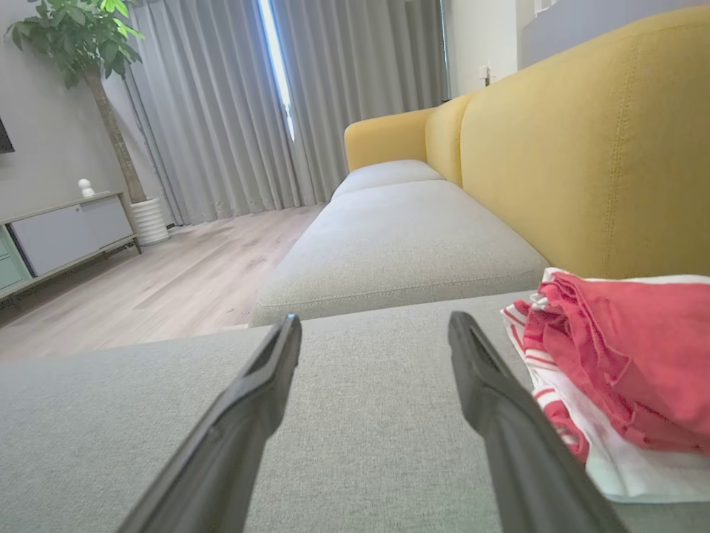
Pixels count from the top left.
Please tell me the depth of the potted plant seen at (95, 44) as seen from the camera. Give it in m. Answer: Approx. 2.762m.
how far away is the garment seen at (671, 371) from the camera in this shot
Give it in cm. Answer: Approx. 17.4cm.
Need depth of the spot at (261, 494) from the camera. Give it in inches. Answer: Approx. 8.6in.
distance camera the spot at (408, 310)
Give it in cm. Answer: Approx. 45.3cm.
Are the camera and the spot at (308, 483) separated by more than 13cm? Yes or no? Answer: Yes.
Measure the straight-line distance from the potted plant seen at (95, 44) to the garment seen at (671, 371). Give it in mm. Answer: Approx. 3692mm.
